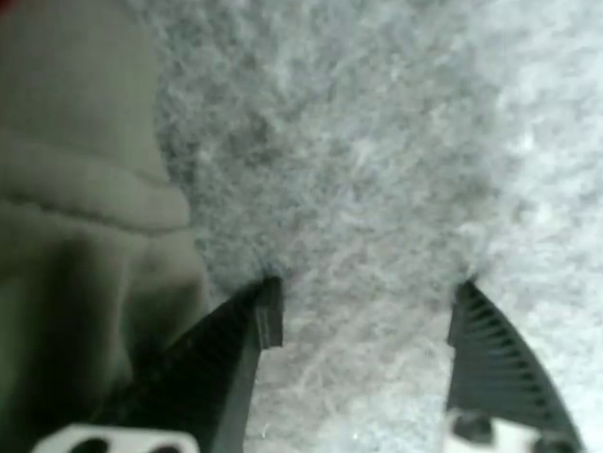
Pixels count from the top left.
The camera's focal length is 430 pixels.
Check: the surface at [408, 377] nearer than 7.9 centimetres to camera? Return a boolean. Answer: false
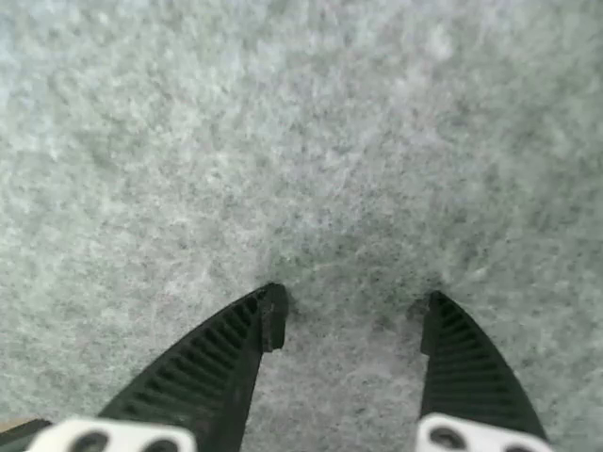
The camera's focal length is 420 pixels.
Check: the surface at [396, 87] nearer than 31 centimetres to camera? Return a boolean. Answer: true
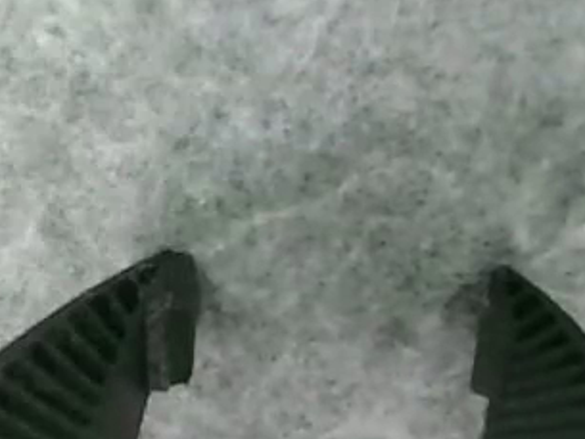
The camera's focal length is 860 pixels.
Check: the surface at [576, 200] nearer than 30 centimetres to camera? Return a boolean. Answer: true
